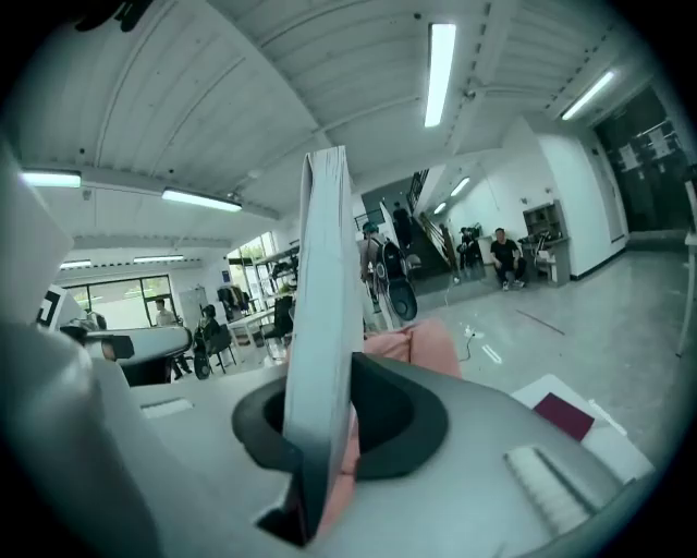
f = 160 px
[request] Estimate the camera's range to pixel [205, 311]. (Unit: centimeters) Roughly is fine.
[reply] 223 cm
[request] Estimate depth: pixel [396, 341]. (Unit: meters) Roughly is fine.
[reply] 0.53 m
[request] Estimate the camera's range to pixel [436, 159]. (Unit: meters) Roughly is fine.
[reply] 2.46 m
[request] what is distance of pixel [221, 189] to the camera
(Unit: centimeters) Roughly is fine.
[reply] 201 cm
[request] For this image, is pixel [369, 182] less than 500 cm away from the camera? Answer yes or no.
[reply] yes
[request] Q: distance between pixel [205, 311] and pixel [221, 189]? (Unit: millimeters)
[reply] 1984 mm
